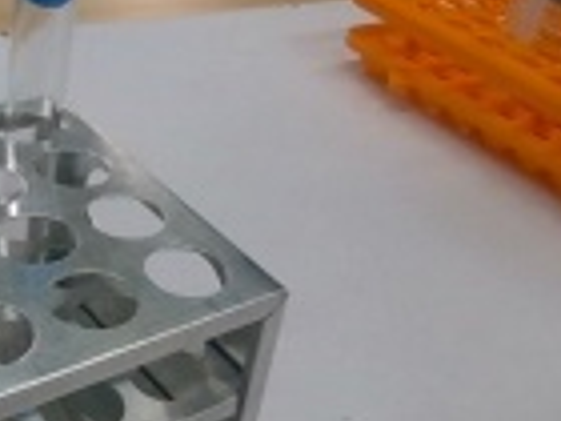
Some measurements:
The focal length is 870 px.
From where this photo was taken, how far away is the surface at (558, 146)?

16.8 inches

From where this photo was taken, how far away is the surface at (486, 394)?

11.5 inches

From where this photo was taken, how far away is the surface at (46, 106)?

9.3 inches

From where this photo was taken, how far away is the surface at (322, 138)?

16.8 inches

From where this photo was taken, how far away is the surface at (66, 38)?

8.8 inches

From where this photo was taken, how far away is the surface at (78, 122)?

9.6 inches

